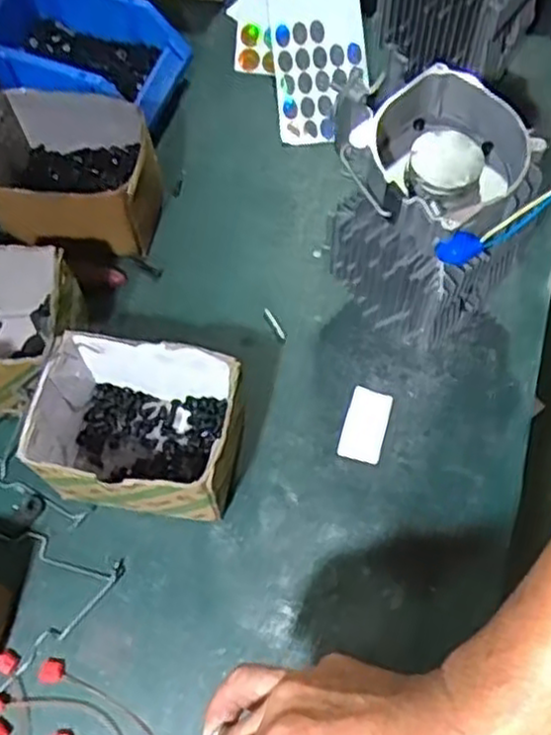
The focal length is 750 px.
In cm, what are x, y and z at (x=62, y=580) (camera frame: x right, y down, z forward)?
(-16.6, 16.7, 59.8)

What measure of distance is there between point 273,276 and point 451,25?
0.275 metres

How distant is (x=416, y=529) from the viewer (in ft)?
1.966

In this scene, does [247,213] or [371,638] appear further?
[247,213]

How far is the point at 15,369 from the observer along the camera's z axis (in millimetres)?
570

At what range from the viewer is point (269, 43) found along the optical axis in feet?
2.559

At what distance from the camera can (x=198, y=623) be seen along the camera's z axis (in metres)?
0.584

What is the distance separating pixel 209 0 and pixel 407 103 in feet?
1.203

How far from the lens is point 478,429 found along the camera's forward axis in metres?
0.644

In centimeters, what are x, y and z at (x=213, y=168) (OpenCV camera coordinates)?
(-6.0, -19.5, 75.2)

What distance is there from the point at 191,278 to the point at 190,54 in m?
0.227

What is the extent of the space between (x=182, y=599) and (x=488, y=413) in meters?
0.302

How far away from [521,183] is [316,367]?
0.247m

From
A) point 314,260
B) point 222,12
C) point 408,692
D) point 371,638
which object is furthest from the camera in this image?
point 222,12

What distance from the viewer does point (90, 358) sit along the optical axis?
0.614 m

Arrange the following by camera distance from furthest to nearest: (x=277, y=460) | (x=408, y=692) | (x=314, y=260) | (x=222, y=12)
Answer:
1. (x=222, y=12)
2. (x=314, y=260)
3. (x=277, y=460)
4. (x=408, y=692)

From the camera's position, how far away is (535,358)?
0.663 m

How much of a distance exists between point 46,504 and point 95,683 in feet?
0.478

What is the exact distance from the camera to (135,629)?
0.582m

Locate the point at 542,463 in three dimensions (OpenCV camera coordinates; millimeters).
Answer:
(526, 189, 1443)

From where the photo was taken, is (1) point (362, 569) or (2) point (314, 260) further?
(2) point (314, 260)

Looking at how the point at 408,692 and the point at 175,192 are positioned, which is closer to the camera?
the point at 408,692

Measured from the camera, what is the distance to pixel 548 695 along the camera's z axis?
298 millimetres
